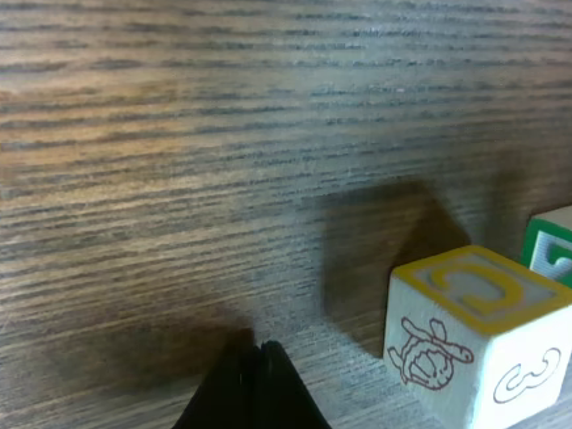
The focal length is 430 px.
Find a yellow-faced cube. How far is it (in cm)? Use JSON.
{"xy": [482, 318], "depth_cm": 8.8}
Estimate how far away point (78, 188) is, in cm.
7.3
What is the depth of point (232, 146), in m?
0.081
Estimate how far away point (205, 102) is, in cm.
7.6
